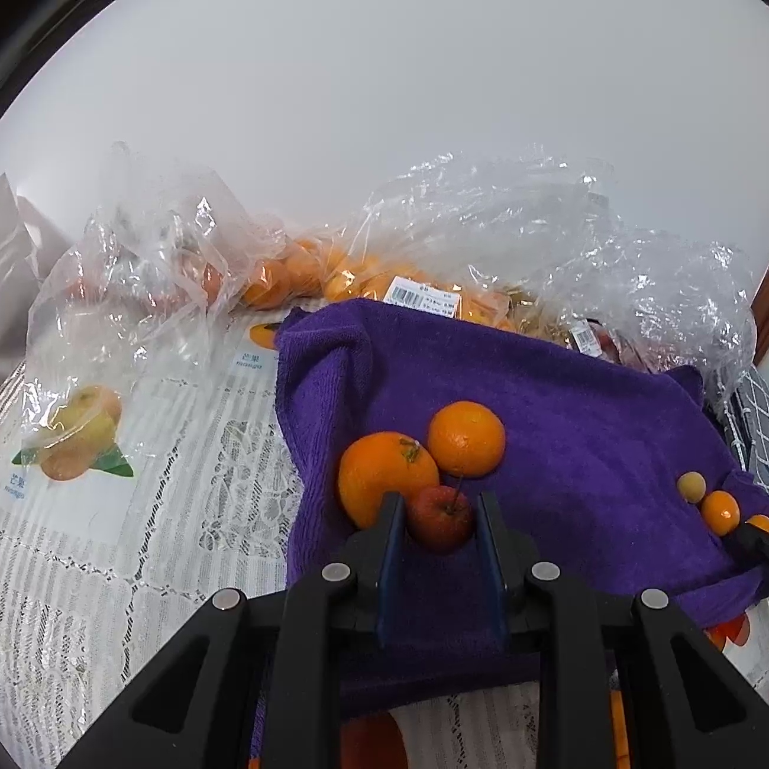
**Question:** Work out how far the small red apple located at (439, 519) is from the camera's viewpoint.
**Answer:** 0.107 m

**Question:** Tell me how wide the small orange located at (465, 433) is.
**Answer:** 0.040 m

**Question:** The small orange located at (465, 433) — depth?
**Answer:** 0.175 m

